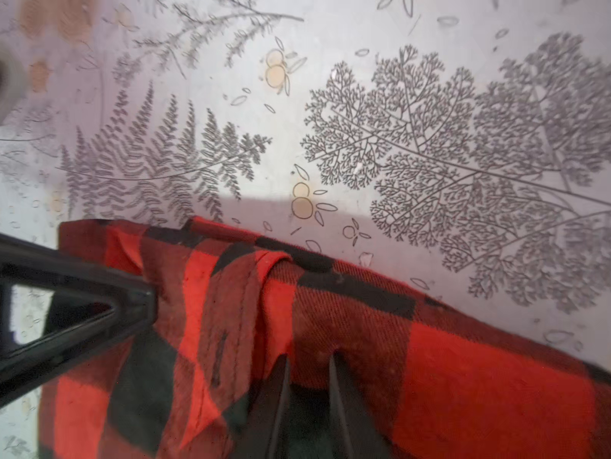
is the shirt at column 423, row 358 further away than 10 cm from cam
Return a boolean. -> False
